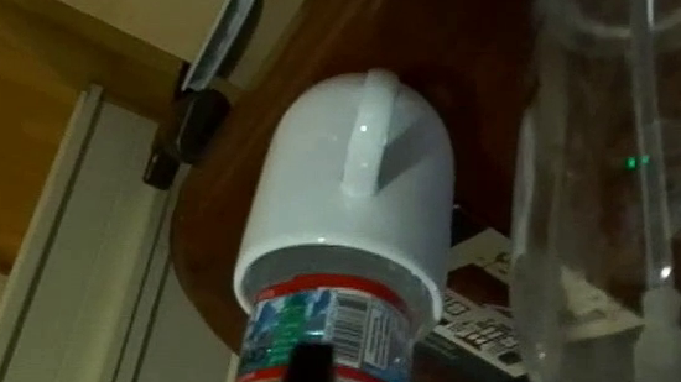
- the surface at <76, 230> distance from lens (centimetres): 189.1
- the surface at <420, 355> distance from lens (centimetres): 57.5
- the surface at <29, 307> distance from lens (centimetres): 176.0
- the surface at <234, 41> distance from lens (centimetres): 59.2
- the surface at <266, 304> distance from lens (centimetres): 32.9
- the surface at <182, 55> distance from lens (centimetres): 62.5
